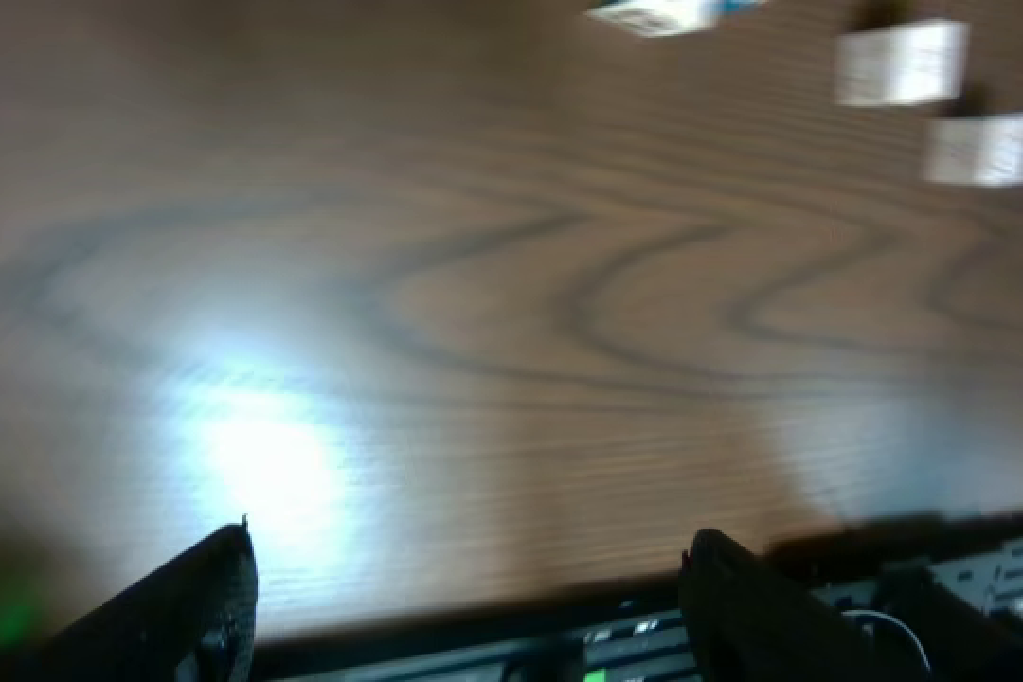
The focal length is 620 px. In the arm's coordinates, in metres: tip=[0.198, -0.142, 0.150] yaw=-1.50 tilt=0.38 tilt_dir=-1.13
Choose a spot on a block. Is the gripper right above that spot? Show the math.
Block: pixel (986, 148)
Where the gripper would land: (323, 304)
Gap right in the picture ≈ 0.307 m
Gap up in the picture ≈ 0.060 m
Picture right, in the arm's axes = (cos(yaw), sin(yaw)) = (cos(-1.50), sin(-1.50)) = (0.071, -0.997)
Picture up, in the arm's axes = (-sin(yaw), cos(yaw)) = (0.997, 0.071)
Move = gap right × picture right + gap up × picture up = 0.307 × (0.071, -0.997) + 0.060 × (0.997, 0.071) = (0.082, -0.302) m
Target = tip + move = (0.198, -0.142) + (0.082, -0.302) = (0.280, -0.444) m
Length of the move = √(0.082² + (-0.302)²) = 0.313 m
Lined up (within 0.02 m)? 0.313 ≥ 0.02, so no
